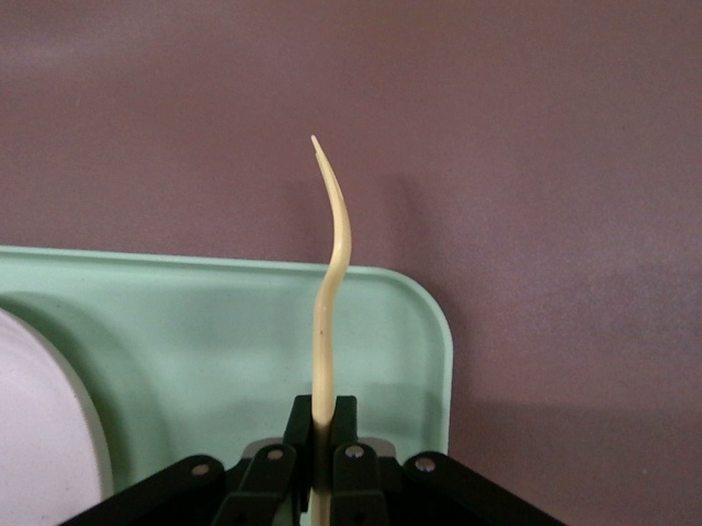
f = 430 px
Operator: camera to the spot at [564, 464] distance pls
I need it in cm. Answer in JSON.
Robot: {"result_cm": 17.2}
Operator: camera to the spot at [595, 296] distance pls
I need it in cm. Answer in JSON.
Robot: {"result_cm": 17.6}
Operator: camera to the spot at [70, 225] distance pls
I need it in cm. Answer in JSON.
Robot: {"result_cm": 22.1}
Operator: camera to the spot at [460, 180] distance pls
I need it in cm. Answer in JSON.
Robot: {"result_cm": 18.9}
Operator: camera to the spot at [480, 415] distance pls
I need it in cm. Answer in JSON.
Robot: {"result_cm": 17.9}
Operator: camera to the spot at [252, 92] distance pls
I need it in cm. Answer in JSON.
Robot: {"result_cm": 21.0}
